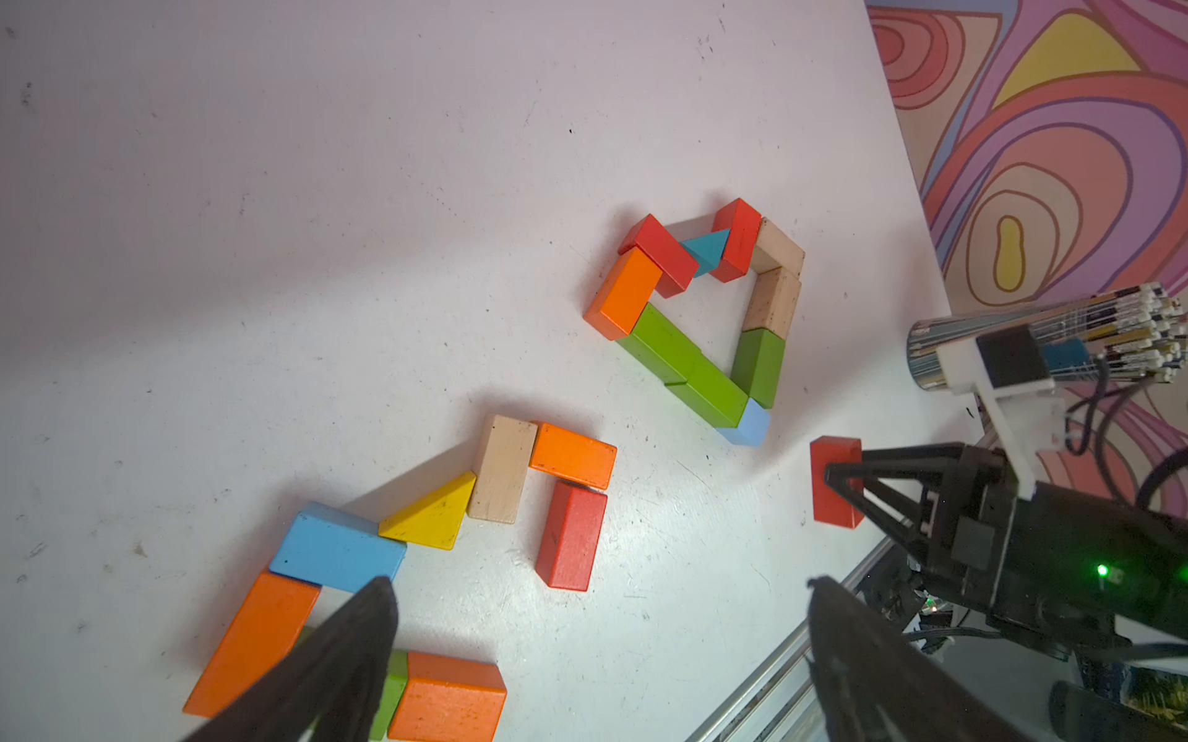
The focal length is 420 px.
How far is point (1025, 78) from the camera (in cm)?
49.5
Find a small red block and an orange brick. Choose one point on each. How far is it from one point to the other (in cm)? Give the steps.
Small red block: at (736, 217), depth ≈ 36.5 cm
Orange brick: at (571, 457), depth ≈ 28.0 cm
Offset in the image plane ≈ 22.7 cm
Depth offset = 36.5 - 28.0 = 8.5 cm
Distance = √(offset in the image plane² + depth offset²) = √(22.7² + 8.5²) = 24.2 cm
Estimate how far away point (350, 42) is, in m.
0.27
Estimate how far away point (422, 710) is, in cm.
23.0
